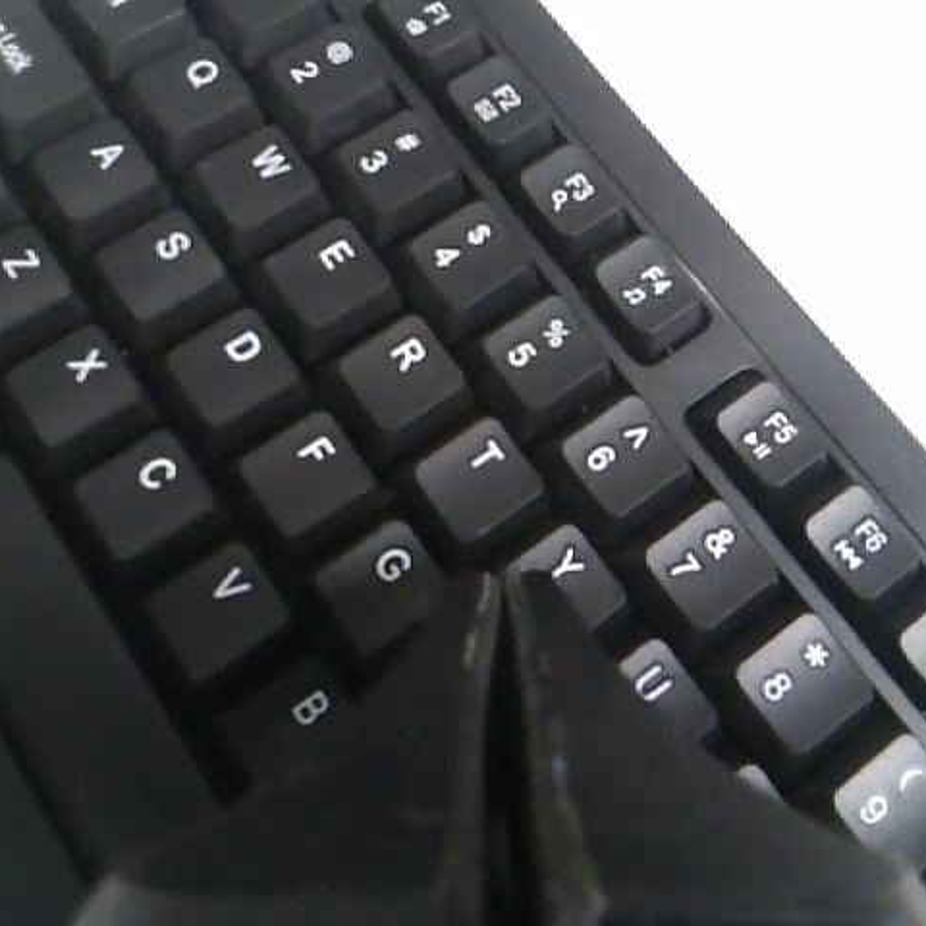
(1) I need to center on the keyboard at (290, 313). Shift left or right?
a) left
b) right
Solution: a)
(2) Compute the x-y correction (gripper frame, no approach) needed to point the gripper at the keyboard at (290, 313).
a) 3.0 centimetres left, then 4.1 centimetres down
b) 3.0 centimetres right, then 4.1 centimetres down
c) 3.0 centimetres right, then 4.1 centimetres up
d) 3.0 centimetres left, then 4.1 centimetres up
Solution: d)
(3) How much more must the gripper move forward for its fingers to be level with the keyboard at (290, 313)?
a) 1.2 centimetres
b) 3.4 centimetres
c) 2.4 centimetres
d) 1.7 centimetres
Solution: b)
